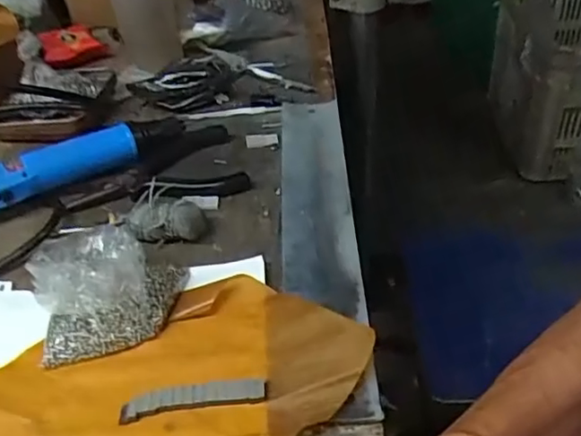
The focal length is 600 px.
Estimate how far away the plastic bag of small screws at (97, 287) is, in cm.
37.5
